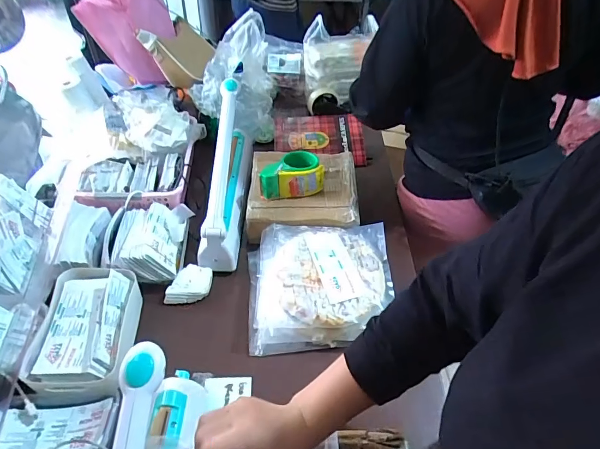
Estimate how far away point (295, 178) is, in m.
0.787
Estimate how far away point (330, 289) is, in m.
0.675
